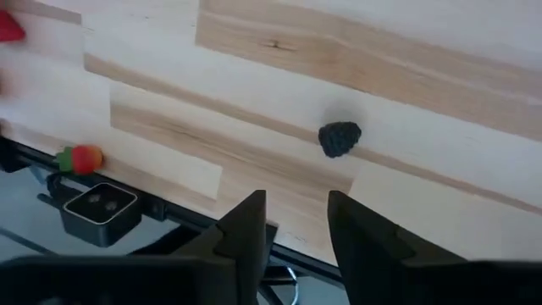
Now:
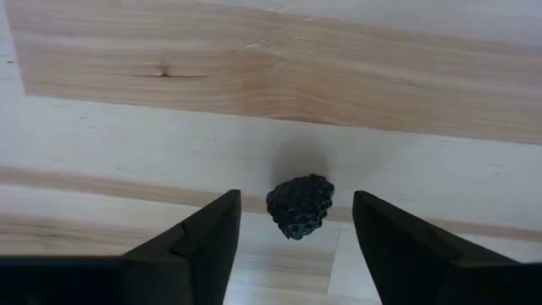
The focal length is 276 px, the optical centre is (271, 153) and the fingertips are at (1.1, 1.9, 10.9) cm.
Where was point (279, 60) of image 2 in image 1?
[343, 48]
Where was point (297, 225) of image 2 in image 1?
[334, 148]
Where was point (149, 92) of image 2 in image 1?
[264, 55]
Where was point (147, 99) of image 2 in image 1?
[262, 59]
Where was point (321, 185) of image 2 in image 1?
[353, 127]
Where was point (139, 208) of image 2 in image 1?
[238, 126]
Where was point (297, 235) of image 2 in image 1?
[332, 155]
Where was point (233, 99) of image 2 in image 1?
[311, 67]
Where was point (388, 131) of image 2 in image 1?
[401, 103]
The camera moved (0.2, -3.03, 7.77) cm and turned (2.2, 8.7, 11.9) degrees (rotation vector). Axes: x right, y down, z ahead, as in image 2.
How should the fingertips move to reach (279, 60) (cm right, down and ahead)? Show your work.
Match in image 1: (343, 48)
Lens distortion: small
Corrected for the turn = (343, 48) rotated by (-2.2, -8.7, -11.9) degrees = (278, 54)
Disparity in y = 54 - 60 = -6 px, too small to triangulate
Estimated depth ≈ 10.3 cm
Right of the camera = (x - centre x) × depth / focal length = (279 - 271) × 10.3 / 276 = 0.3 cm
Down from the camera = (y - centre y) × depth / focal length = (60 - 153) × 10.3 / 276 = -3.5 cm
From the fingertips = (right, down, depth) - fingertips = (0.3, -3.5, 10.3) - (1.1, 1.9, 10.9) = (-0.8, -5.4, -0.6) cm
Between the fingers? no
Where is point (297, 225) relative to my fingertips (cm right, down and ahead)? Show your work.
Match in image 1: (334, 148)
Lens distortion: small
Corrected for the turn = (334, 148) rotated by (-2.2, -8.7, -11.9) degrees = (290, 150)
Disparity in y = 150 - 225 = -75 px
Pixels from centre = 150 - 153 = -3 px
Depth = (focal length × move down - pixels from centre × move ahead) / disparity = (276 × (-3.03) - (-3) × 7.77) / (-75) = (-836.28 - (-23.31)) / (-75) = -812.97 / (-75) = 10.8 cm
Right of the camera = (x - centre x) × depth / focal length = (297 - 271) × 10.8 / 276 = 1.0 cm
Down from the camera = (y - centre y) × depth / focal length = (225 - 153) × 10.8 / 276 = 2.8 cm
From the fingertips = (right, down, depth) - fingertips = (1.0, 2.8, 10.8) - (1.1, 1.9, 10.9) = (-0.1, 0.9, -0.1) cm
Between the fingers? yes
